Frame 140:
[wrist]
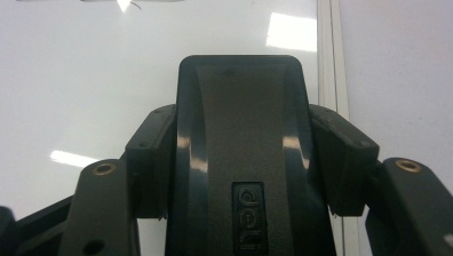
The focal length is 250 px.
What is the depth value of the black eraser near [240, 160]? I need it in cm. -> 7.8
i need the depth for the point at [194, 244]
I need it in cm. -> 6.8
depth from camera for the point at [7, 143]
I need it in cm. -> 13.8
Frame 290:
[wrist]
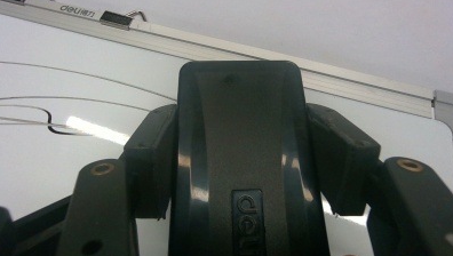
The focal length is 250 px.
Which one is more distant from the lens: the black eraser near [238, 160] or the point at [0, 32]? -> point at [0, 32]
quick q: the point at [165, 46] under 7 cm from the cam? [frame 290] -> No
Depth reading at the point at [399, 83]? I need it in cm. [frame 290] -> 13.2
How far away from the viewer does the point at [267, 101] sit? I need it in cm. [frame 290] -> 8.8
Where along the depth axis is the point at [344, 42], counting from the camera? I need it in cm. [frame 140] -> 19.2
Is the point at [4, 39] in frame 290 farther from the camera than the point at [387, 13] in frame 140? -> No
